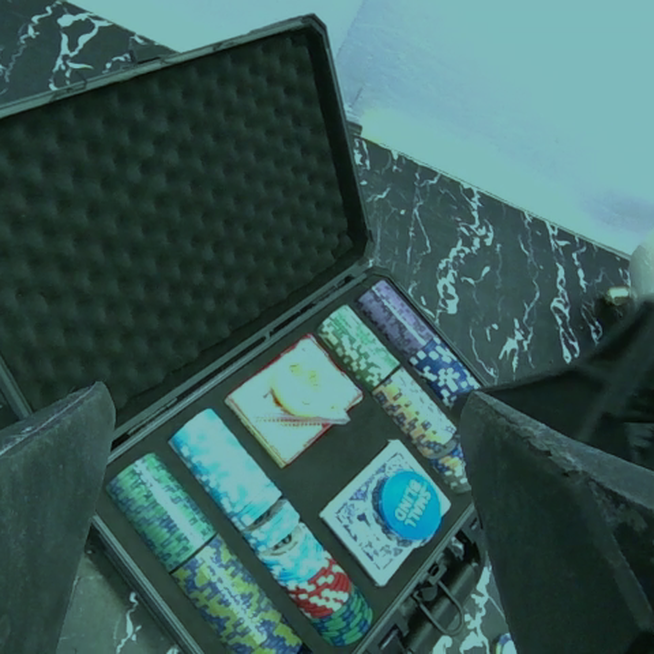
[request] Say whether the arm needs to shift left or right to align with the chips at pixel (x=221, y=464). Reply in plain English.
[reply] Left.
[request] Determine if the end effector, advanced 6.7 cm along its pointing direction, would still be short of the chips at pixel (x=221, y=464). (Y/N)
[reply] Y
